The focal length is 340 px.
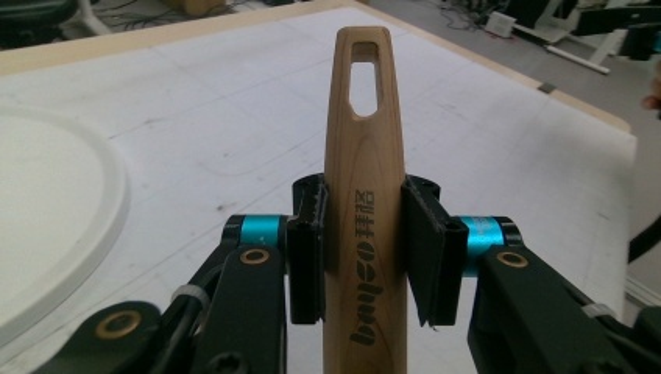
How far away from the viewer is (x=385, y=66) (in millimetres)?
87

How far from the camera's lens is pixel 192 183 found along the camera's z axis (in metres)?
0.253

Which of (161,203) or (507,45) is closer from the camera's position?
(161,203)

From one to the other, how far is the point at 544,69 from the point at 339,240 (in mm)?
3020

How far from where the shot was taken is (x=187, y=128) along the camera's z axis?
0.296 meters

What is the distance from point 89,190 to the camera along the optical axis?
0.219m

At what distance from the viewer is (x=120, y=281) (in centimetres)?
19.1

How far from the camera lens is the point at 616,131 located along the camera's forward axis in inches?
18.15

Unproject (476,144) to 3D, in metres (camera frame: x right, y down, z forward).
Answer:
(0.158, -0.046, 0.367)

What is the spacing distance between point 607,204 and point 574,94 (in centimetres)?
243.4

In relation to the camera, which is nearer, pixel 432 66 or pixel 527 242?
pixel 527 242

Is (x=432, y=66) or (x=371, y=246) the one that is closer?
(x=371, y=246)

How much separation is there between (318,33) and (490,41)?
2.755 m

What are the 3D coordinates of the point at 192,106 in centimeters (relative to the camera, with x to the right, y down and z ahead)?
(-13.1, -7.6, 31.9)

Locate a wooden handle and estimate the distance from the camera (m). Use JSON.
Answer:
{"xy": [367, 194], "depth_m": 0.080}

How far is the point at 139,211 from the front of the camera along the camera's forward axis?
0.227 metres

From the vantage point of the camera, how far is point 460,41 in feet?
8.534

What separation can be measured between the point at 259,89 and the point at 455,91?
0.260 meters
